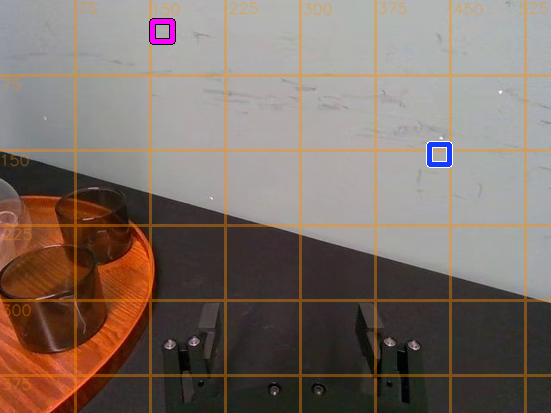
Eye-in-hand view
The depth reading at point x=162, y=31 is 405 mm.
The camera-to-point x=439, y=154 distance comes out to 366 mm.
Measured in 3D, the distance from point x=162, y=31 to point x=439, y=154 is 353 mm.
